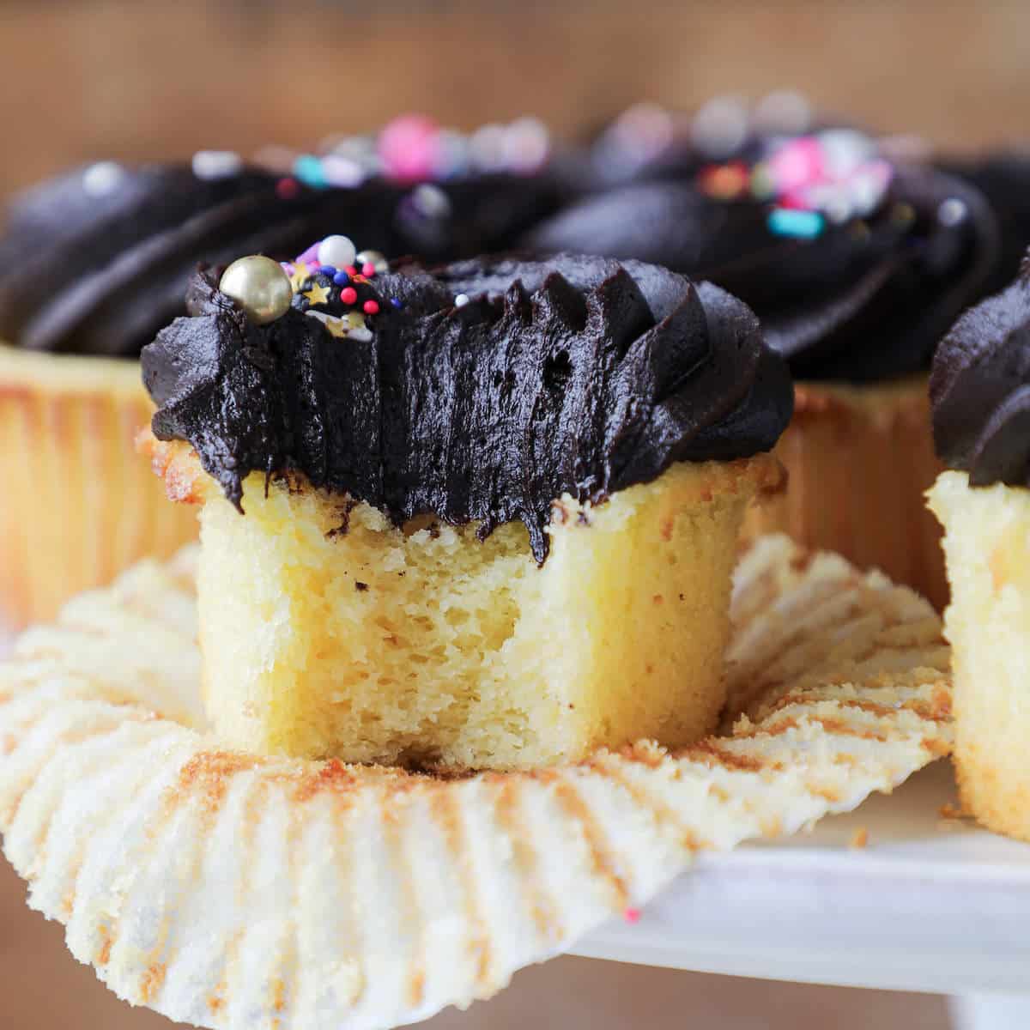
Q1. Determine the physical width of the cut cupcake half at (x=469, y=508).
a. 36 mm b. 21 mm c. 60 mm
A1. c. 60 mm

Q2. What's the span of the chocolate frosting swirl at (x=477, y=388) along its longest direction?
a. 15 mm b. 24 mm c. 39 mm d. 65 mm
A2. d. 65 mm

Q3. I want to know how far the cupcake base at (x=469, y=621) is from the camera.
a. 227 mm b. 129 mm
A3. a. 227 mm

